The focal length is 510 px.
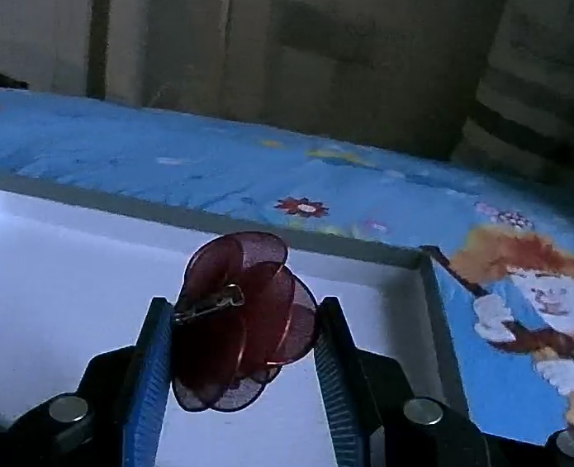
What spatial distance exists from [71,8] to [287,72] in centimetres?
46.7

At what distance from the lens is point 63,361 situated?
8.65 inches

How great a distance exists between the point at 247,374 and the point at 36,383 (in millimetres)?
152

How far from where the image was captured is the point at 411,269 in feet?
0.998

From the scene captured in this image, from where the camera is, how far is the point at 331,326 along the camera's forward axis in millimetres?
105

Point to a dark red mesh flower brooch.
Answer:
(247, 331)

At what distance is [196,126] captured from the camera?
20.18 inches

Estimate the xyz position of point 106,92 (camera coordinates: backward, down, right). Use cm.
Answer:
(-97.2, -28.8, -37.0)

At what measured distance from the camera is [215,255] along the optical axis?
12.4 centimetres

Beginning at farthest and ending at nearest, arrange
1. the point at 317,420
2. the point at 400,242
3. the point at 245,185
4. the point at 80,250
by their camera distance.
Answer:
the point at 245,185, the point at 400,242, the point at 80,250, the point at 317,420

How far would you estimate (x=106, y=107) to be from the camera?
514 millimetres

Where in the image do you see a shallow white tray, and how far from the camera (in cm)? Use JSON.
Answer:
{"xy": [40, 273], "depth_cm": 26.9}

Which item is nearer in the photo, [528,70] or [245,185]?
[245,185]

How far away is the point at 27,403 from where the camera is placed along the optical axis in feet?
0.637

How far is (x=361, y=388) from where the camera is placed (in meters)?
0.083

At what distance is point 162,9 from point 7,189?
0.746 meters

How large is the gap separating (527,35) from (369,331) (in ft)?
1.864

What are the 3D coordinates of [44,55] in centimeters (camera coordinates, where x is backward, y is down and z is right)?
(-95.8, -37.7, -51.9)

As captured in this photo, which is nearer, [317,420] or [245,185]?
[317,420]
